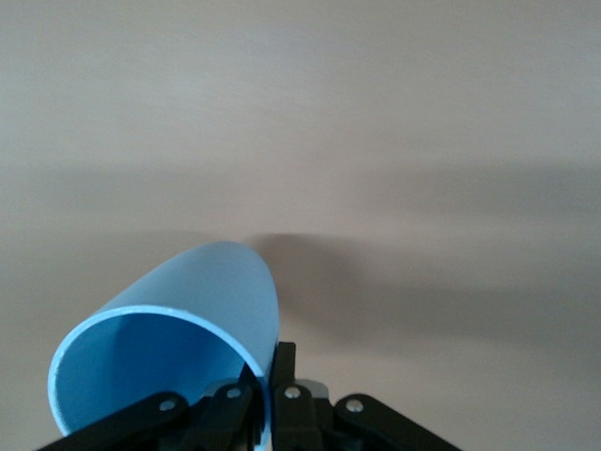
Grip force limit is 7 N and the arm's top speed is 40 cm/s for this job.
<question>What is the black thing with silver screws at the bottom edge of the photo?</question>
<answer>The robot's gripper</answer>
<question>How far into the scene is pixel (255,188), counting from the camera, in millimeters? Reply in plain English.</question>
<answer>250 mm from the camera.</answer>
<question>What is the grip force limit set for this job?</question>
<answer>7 N</answer>
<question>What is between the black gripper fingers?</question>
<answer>The wall of a light blue cup</answer>
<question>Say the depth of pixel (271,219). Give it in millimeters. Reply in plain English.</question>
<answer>254 mm from the camera.</answer>
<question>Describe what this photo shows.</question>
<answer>A black gripper at the bottom of the view is pinching the rim of a light blue cup, which is tilted so its open end faces the camera. Behind it is a plain, pale grey-beige surface with soft shadows. Nothing else is in view.</answer>
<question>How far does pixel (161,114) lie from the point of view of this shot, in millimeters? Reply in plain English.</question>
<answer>248 mm or so.</answer>
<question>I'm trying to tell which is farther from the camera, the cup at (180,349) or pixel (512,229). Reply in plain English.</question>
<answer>pixel (512,229)</answer>
